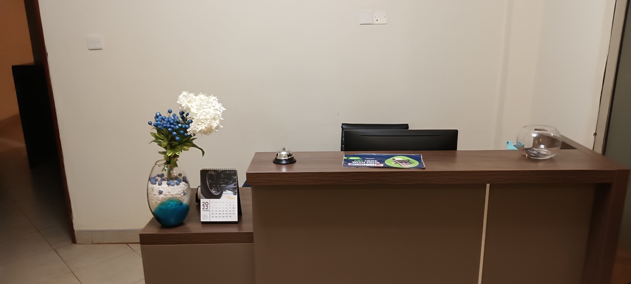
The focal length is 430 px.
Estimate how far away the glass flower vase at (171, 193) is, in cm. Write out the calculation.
Endpoints: (163, 159), (163, 227)
Real size ≈ 27.4 cm
Size in the image = 227 - 159 = 68 px
Distance = focal length × real size / size in the image = 430 × 27.4 / 68 = 173.3 cm
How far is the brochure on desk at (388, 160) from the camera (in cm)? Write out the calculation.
Endpoints: (343, 160), (423, 161)
Real size ≈ 32.4 cm
Size in the image = √((423 - 343)² + (161 - 160)²) = 80 px
Distance = focal length × real size / size in the image = 430 × 32.4 / 80 = 174.2 cm
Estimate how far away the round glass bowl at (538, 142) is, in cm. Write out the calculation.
Endpoints: (515, 141), (562, 141)
Real size ≈ 18.8 cm
Size in the image = 562 - 515 = 47 px
Distance = focal length × real size / size in the image = 430 × 18.8 / 47 = 172.0 cm
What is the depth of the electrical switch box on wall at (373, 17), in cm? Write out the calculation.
Endpoints: (359, 17), (386, 17)
Real size ≈ 18.9 cm
Size in the image = 386 - 359 = 27 px
Distance = focal length × real size / size in the image = 430 × 18.9 / 27 = 301.0 cm
